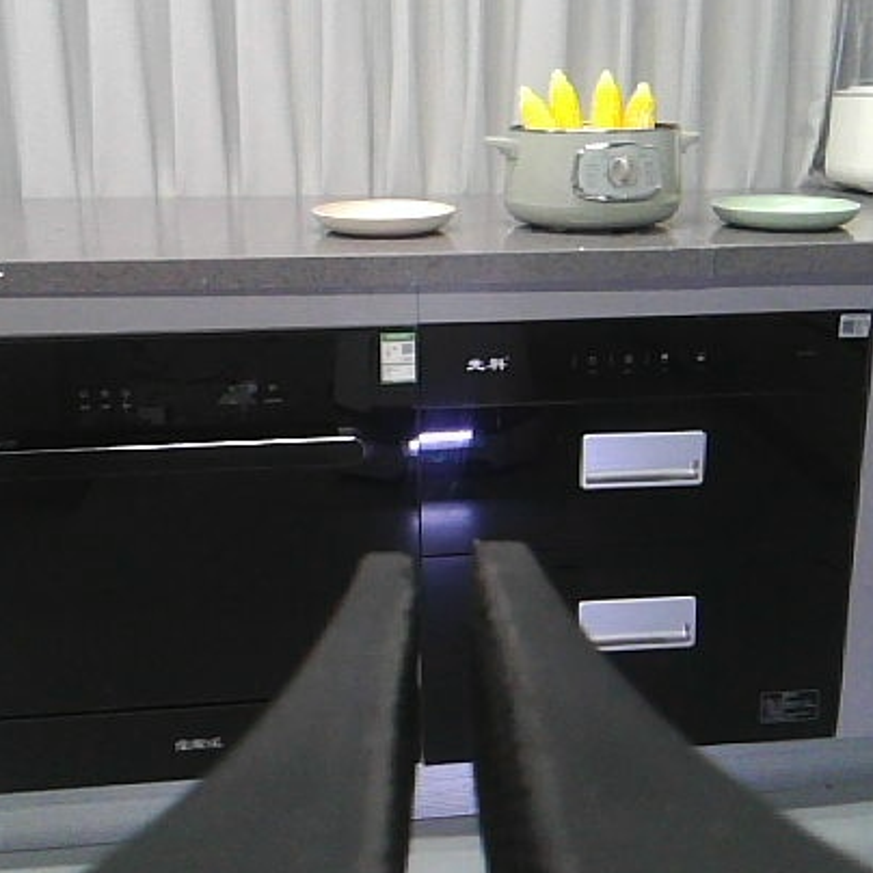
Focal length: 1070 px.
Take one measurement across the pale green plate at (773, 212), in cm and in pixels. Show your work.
Physical size ≈ 17.8 cm
Edges: (716, 212), (856, 212)
Apparent size = 856 - 716 = 140 px
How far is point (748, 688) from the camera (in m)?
1.511
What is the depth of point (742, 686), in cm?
150.9
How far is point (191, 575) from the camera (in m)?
1.373
